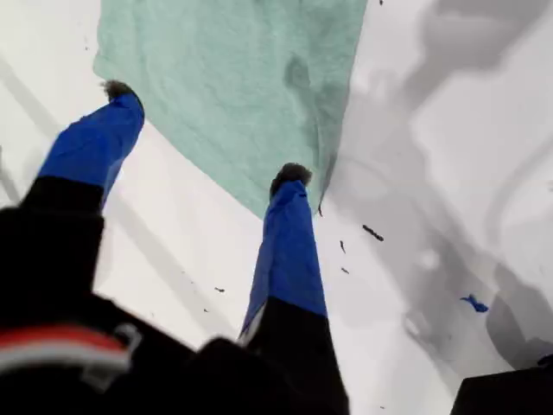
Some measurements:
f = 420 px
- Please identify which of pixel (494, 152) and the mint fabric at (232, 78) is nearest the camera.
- Pixel (494, 152) is the nearer one.
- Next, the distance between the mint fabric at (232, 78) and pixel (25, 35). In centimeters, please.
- Looks like 31.3 centimeters.
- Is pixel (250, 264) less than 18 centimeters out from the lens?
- No
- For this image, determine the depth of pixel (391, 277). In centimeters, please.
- Somewhere near 27.1 centimeters.
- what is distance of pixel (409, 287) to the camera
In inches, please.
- Its depth is about 10.5 inches.
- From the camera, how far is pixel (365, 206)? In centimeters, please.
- That's 27.0 centimeters.
